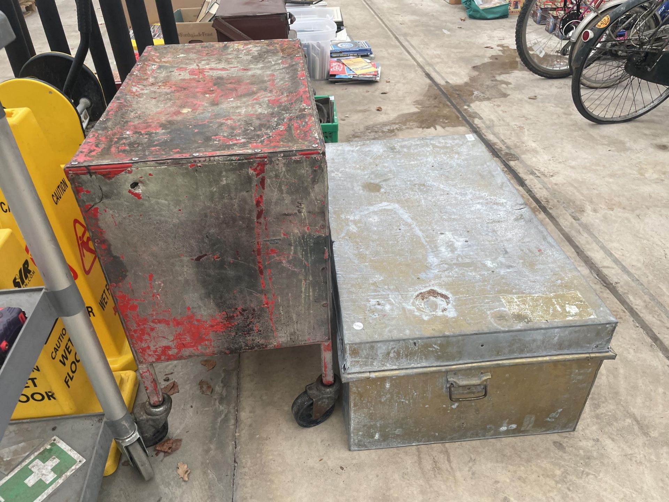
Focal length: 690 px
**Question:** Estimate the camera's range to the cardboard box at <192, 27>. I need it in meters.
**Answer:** 3.5 m

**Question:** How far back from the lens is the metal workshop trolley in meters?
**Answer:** 1.3 m

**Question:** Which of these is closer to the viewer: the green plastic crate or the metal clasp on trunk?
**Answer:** the metal clasp on trunk

